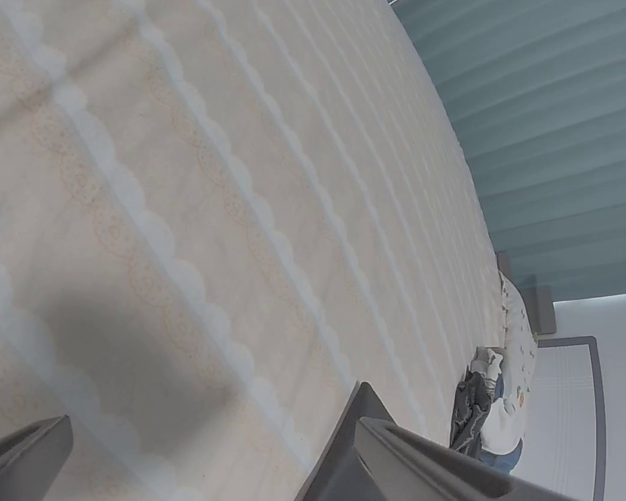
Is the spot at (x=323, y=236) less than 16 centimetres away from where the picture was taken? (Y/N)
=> N
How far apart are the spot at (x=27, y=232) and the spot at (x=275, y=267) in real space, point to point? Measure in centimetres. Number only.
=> 15
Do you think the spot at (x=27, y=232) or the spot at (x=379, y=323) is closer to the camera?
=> spot at (x=27, y=232)
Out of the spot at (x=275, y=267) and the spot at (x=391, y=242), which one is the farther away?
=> spot at (x=391, y=242)
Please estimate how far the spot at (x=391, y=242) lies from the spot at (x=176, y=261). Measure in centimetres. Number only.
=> 28
